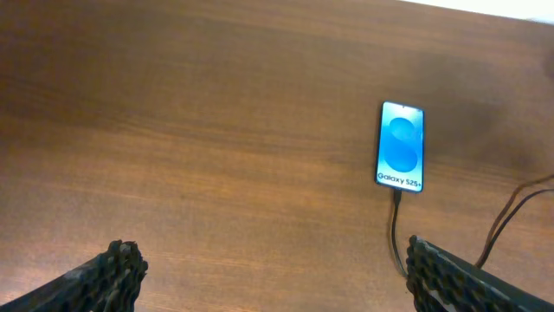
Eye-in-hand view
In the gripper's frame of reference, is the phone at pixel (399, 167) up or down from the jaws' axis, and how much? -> Down by 14.0 centimetres
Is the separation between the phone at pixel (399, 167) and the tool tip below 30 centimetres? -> No
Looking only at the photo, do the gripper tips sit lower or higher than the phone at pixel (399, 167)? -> Lower
